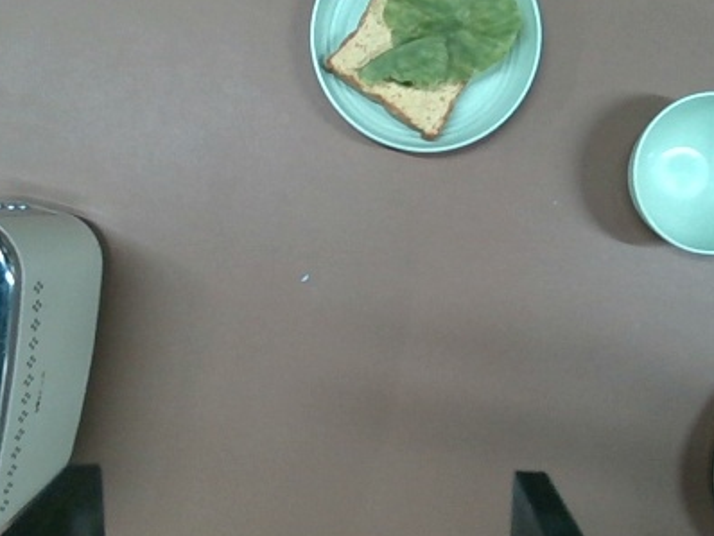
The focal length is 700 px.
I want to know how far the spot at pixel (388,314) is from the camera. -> 633 millimeters
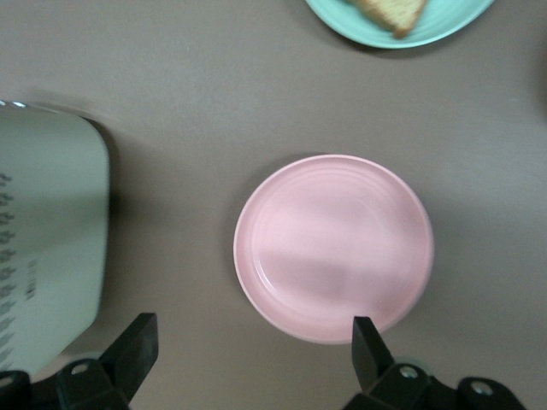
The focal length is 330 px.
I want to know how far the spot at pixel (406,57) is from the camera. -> 321 millimeters
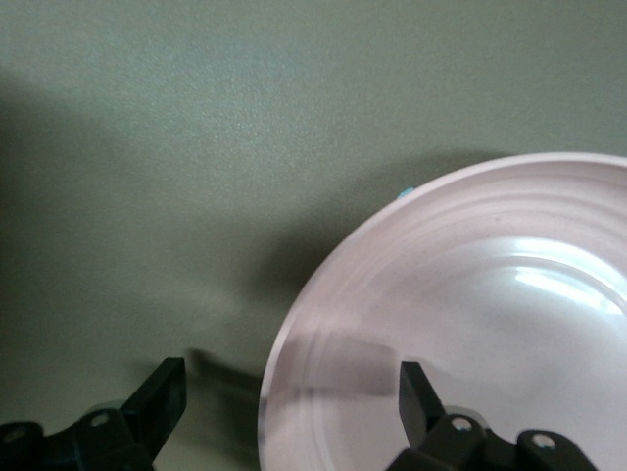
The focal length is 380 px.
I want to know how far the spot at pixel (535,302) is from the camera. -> 151 millimeters
